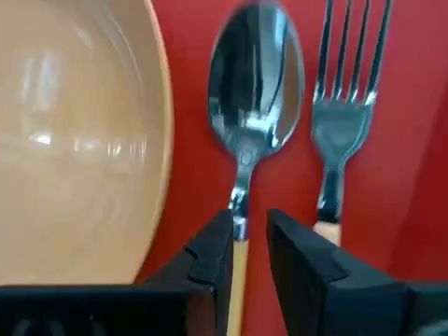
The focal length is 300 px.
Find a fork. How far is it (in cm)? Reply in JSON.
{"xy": [342, 115], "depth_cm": 11.8}
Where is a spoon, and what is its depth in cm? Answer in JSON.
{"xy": [257, 66], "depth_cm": 12.0}
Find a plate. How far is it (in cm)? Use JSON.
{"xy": [47, 110], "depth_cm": 16.9}
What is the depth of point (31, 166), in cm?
17.4
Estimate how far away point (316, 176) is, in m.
0.127
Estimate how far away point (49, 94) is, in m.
0.168
